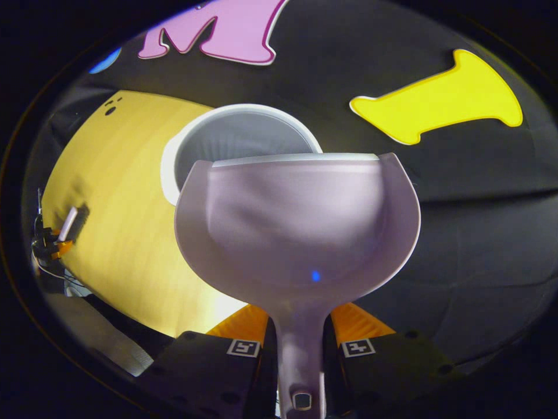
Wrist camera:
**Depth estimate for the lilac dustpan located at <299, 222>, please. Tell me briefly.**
Estimated at 15.2 centimetres.

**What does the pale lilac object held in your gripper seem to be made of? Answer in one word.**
Plastic

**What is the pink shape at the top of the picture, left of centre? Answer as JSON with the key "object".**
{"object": "letter M"}

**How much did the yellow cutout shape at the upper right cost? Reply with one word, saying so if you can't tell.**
Unknown

